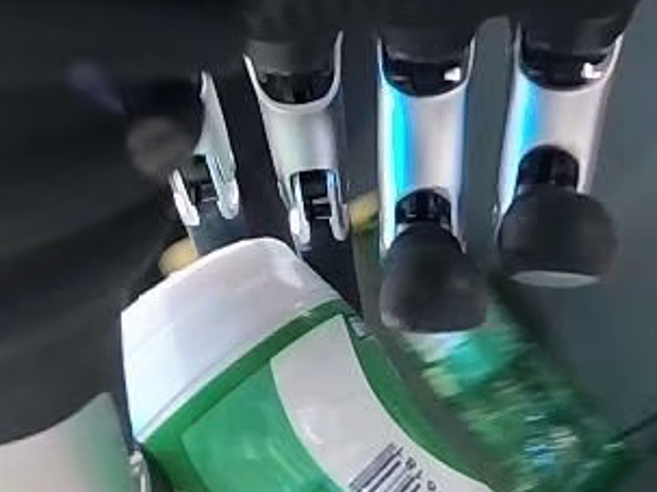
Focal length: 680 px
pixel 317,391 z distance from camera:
12 centimeters
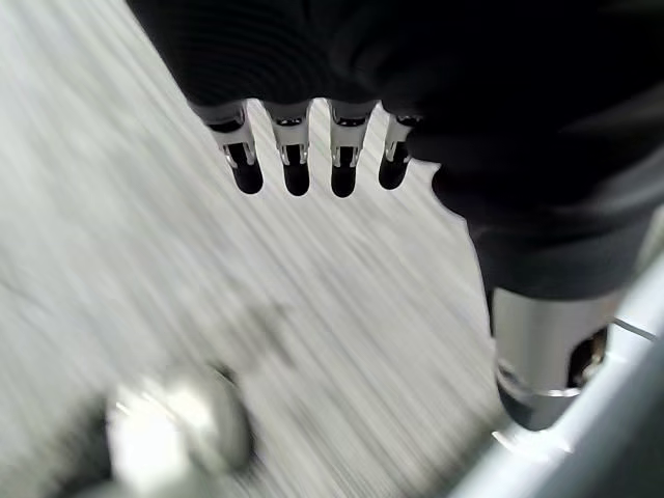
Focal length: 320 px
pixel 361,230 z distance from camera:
65 centimeters
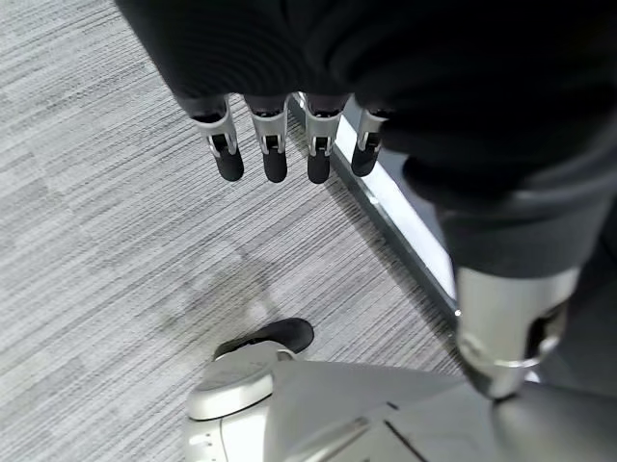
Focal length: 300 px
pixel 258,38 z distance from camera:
6 centimeters
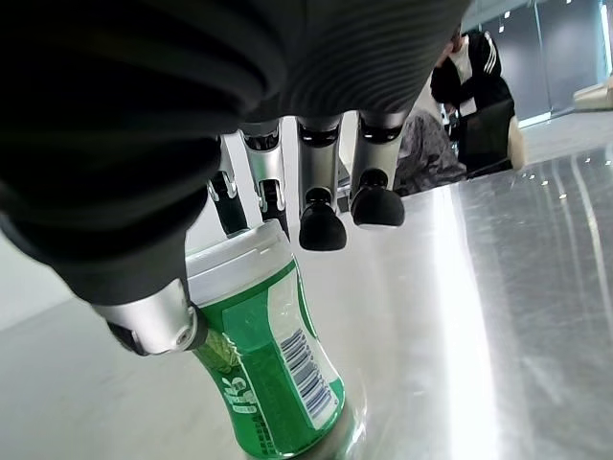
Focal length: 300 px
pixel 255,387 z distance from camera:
11 centimeters
